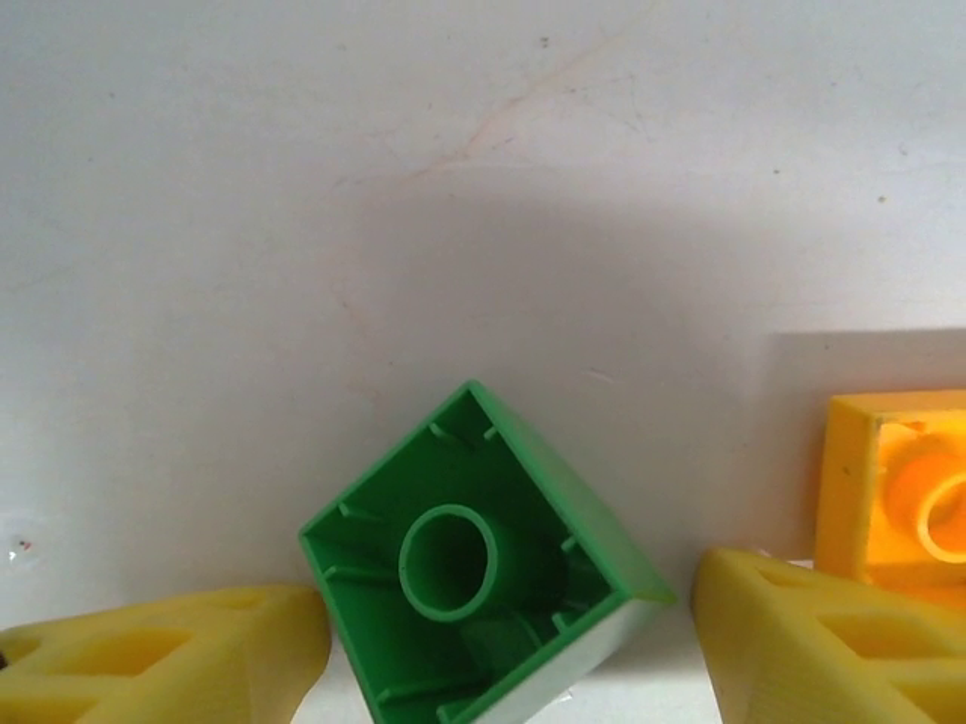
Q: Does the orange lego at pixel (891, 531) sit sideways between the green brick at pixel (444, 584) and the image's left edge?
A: no
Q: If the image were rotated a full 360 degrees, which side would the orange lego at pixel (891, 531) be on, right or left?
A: right
